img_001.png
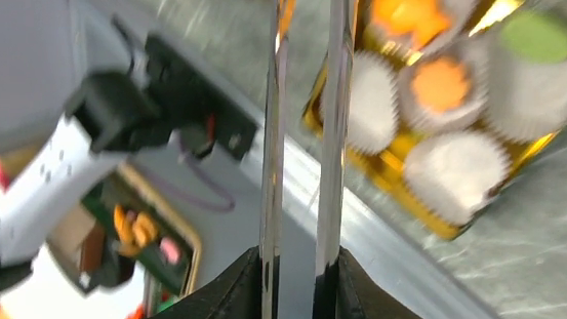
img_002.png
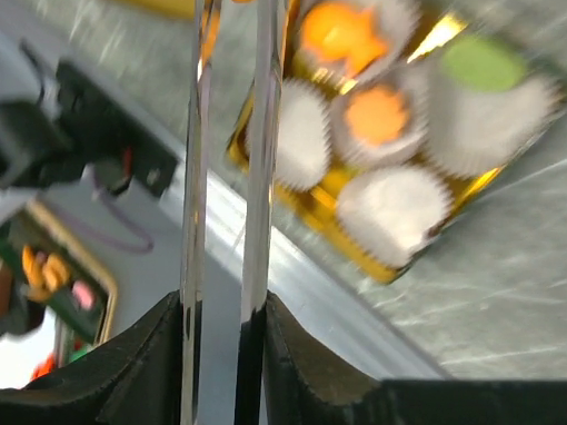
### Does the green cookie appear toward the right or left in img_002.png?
right

